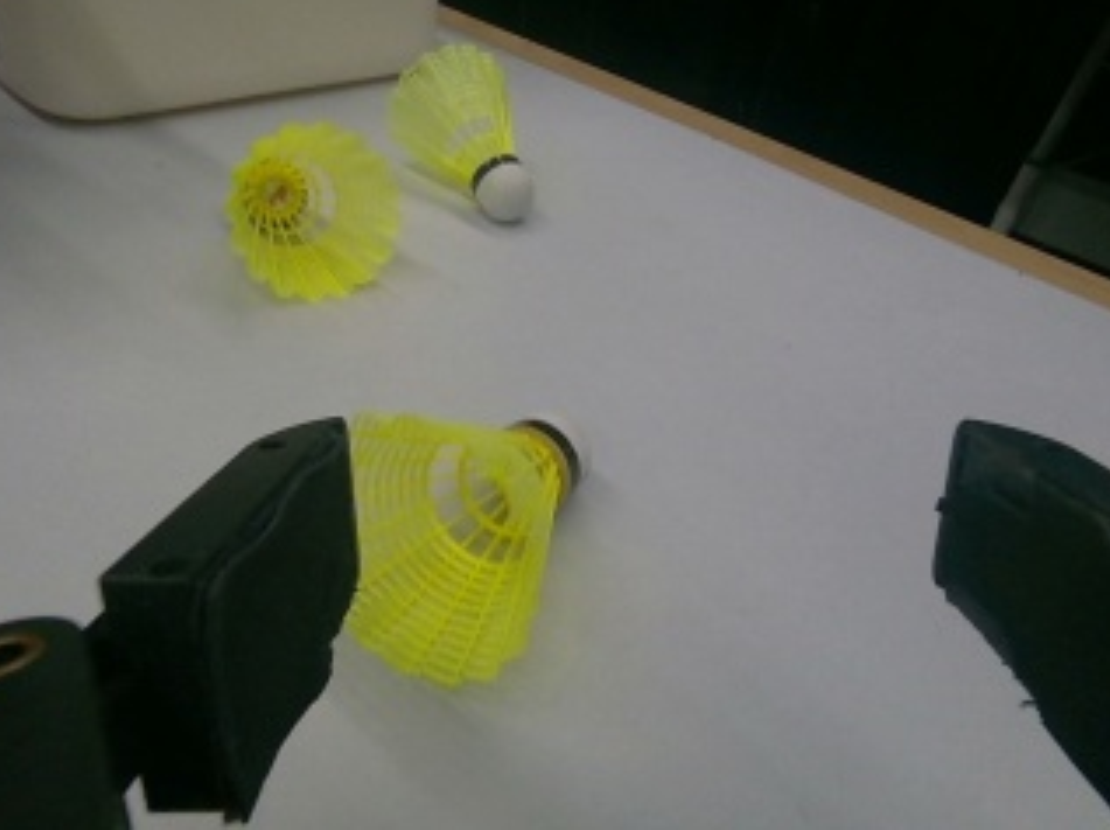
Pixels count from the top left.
[request] Measure the width of the yellow shuttlecock at (x=309, y=204) from the image. Tell me briefly.
[reply] For the yellow shuttlecock at (x=309, y=204), the width is 6.3 cm.
[request] Camera-to-yellow shuttlecock at (x=309, y=204) range? Use a full sentence.
[reply] The camera's distance to the yellow shuttlecock at (x=309, y=204) comes out to 28.8 cm.
